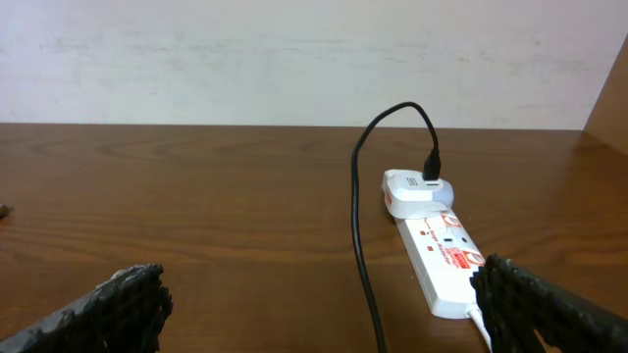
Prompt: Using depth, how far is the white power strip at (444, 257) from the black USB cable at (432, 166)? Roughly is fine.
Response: 10 centimetres

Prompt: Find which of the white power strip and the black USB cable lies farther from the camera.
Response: the black USB cable

